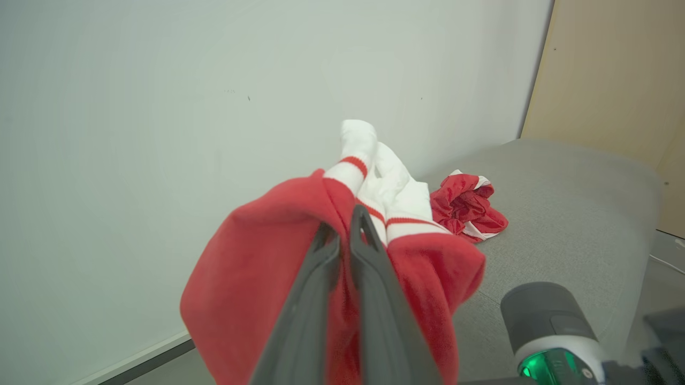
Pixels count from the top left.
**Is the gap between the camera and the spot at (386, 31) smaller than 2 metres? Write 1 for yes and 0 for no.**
1

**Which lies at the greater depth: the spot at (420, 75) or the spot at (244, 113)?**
spot at (420, 75)

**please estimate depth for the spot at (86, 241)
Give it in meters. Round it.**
0.45

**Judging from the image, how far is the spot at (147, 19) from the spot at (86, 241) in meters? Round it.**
0.40

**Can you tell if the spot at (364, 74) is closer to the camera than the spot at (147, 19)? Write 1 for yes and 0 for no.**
0

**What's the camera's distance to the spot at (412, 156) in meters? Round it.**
0.94

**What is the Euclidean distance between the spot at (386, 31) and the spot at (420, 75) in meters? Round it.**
0.20

